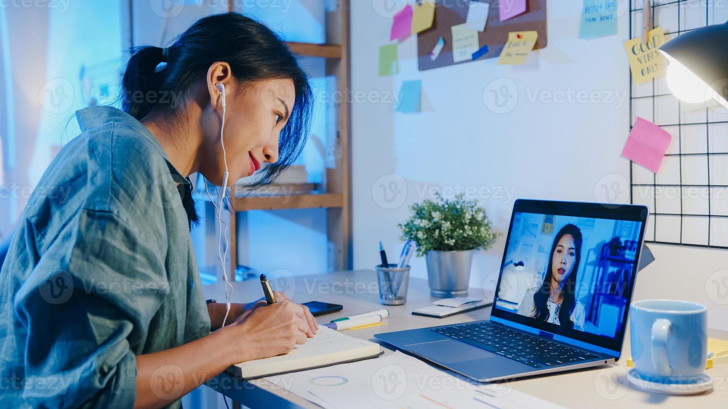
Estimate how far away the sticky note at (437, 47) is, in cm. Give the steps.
Edge pixels: (443, 38), (431, 60)
True size across the line of sight: about 6.5 cm
Apparent size = sqrt((443 - 431)^2 + (60 - 38)^2) = 25 px
Focal length: about 600 px
Distance = focal length * true size / apparent size = 600 * 6.5 / 25 = 156.0 cm
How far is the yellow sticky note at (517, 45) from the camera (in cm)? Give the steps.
Edge pixels: (497, 64), (537, 32)
True size across the line of sight: about 11.5 cm
Apparent size = sqrt((537 - 497)^2 + (64 - 32)^2) = 51 px
Distance = focal length * true size / apparent size = 600 * 11.5 / 51 = 135.3 cm
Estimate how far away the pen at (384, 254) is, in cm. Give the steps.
Edge pixels: (381, 242), (385, 268)
True size across the line of sight: about 5.6 cm
Apparent size = sqrt((385 - 381)^2 + (268 - 242)^2) = 26 px
Distance = focal length * true size / apparent size = 600 * 5.6 / 26 = 129.2 cm
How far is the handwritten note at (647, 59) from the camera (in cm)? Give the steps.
Edge pixels: (649, 31), (649, 81)
True size across the line of sight: about 9.1 cm
Apparent size = 81 - 31 = 50 px
Distance = focal length * true size / apparent size = 600 * 9.1 / 50 = 109.2 cm
